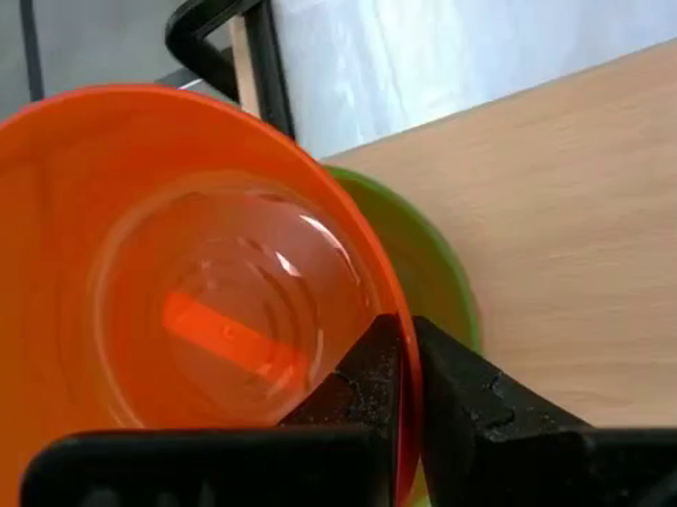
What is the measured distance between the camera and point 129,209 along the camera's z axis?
0.140 m

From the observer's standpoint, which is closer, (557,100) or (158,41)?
(557,100)

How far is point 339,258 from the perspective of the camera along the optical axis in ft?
0.424

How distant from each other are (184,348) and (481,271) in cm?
11.8

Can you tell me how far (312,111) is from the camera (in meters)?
0.398

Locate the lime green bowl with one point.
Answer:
(440,283)

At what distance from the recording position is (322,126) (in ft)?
1.294

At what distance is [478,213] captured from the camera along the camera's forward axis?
19.0cm

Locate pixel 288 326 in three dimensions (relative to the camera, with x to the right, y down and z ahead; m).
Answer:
(-0.015, 0.022, 0.138)

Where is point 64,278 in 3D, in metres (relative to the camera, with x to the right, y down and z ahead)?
(-0.085, 0.008, 0.144)

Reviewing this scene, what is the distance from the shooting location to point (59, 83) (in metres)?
1.701

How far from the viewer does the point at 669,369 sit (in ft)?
0.513

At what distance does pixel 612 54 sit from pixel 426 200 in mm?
222

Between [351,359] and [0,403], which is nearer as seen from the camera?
[351,359]

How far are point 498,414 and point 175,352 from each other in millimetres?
116

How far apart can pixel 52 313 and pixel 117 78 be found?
1.704 metres

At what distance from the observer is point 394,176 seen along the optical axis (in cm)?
20.7

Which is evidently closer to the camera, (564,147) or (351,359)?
(351,359)
